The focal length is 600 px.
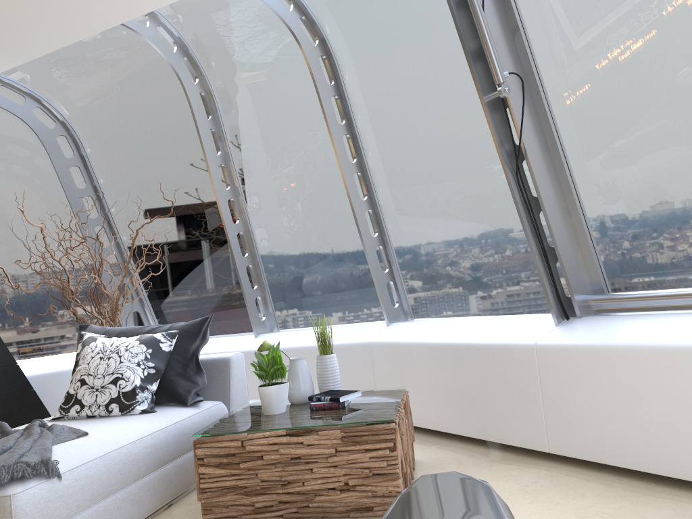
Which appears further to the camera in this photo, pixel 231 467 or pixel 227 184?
pixel 227 184

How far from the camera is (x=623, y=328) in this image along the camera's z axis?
9.54 feet

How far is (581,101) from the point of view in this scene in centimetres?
307

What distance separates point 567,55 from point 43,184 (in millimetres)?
4577

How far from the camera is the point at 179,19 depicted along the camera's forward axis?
14.8ft

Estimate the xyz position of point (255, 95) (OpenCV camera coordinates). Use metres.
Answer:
(-0.74, -1.33, 4.85)

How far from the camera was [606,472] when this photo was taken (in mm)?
2915

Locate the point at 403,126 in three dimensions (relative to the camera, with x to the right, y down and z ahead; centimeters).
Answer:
(40, -93, 417)

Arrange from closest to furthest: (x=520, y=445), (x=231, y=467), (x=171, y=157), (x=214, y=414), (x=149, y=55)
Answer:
(x=231, y=467)
(x=520, y=445)
(x=214, y=414)
(x=149, y=55)
(x=171, y=157)

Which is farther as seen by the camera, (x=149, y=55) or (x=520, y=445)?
(x=149, y=55)

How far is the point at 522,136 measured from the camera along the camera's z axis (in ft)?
10.4

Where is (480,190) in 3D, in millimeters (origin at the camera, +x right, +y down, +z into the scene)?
(858, -441, 3814)

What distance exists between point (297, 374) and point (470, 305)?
152 cm

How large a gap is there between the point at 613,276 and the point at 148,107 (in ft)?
13.2

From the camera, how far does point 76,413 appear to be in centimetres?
342

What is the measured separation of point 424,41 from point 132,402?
9.14ft

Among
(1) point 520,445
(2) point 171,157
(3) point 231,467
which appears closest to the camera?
(3) point 231,467

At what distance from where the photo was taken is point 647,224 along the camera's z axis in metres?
3.03

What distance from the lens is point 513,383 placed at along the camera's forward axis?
3.31 m

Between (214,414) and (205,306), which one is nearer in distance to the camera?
(214,414)

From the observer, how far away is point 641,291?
9.92 feet

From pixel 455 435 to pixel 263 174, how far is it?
2.59m

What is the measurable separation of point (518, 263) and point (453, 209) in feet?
1.94
